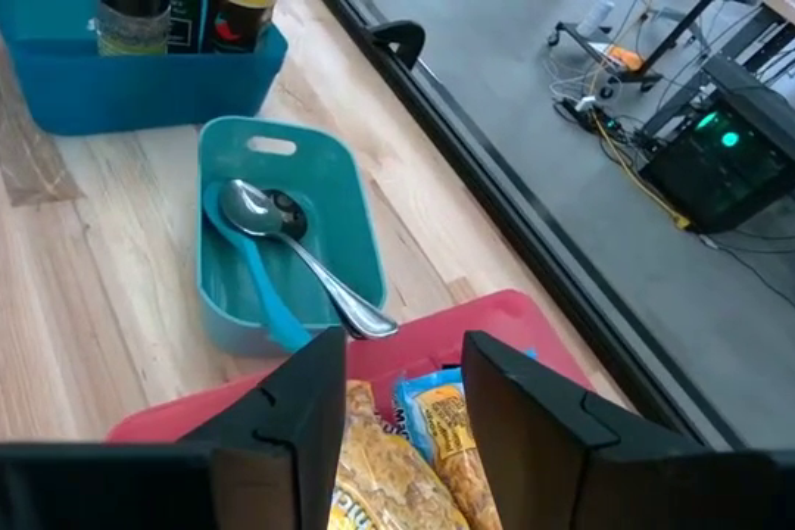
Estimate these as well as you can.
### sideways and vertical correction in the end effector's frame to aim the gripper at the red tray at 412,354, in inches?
0.7 inches to the right, 3.6 inches down.

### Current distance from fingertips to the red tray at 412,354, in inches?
6.9 inches.

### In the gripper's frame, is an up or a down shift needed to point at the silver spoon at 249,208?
Down.

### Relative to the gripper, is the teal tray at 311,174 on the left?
Yes.

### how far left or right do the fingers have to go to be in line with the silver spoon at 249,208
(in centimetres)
8.8 centimetres to the left.

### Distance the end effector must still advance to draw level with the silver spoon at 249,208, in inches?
8.9 inches.

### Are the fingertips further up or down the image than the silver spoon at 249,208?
Down.

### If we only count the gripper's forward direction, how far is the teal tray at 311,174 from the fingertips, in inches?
10.3 inches.

